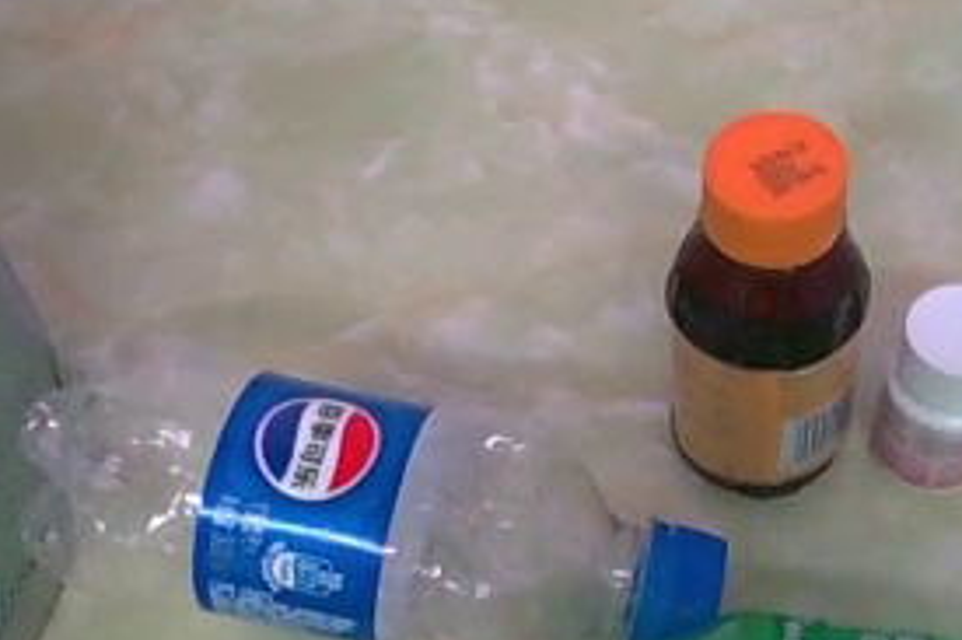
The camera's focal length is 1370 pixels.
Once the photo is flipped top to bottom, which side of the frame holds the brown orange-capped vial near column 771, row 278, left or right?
right

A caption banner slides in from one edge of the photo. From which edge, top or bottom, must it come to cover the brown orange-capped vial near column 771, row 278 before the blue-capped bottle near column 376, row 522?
top

